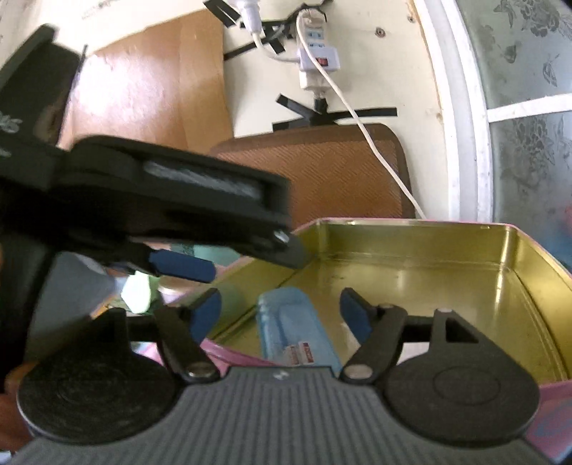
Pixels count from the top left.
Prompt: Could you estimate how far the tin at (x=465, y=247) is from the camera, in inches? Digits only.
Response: 12.1

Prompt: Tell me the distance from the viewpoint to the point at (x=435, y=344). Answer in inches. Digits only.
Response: 2.5

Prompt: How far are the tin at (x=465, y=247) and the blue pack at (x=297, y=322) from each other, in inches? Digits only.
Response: 10.7

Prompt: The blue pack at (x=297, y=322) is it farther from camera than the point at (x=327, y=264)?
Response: No

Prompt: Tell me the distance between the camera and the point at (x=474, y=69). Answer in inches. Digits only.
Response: 12.6

